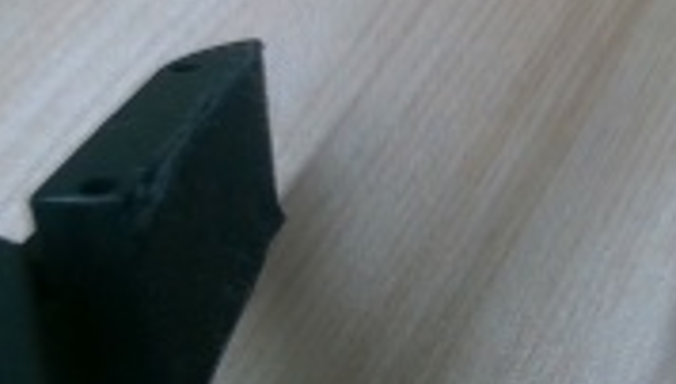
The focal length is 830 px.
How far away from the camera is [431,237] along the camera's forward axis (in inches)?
4.90

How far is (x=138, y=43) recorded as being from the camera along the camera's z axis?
14.2 cm

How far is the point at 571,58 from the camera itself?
131 mm

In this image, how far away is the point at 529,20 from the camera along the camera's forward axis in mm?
135

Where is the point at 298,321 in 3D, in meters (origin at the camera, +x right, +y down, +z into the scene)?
(-0.005, 0.018, 0.122)

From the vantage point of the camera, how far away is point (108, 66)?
5.56 inches

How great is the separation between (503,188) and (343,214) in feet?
0.081

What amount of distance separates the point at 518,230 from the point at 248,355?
0.043 m

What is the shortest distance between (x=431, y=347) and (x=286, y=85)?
1.89 inches

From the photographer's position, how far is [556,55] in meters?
0.132

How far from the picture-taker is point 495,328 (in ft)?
0.389

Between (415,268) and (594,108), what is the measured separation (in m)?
0.038

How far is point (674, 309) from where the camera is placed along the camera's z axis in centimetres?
11.5

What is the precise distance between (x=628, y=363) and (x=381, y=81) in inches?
2.28

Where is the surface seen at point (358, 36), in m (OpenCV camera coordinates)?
(0.004, -0.026, 0.138)

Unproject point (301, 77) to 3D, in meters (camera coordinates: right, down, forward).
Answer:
(-0.005, -0.019, 0.137)

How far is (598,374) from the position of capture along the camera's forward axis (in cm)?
11.4

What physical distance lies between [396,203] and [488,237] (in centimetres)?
1.5
